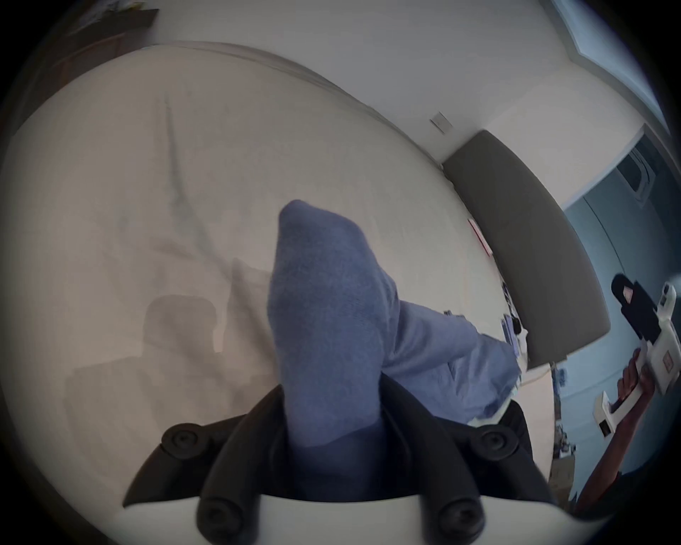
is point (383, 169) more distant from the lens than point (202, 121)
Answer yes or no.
Yes
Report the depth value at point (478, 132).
Around 39.8 inches
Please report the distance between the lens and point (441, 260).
Around 14.3 inches
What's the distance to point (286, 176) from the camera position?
Around 8.3 inches
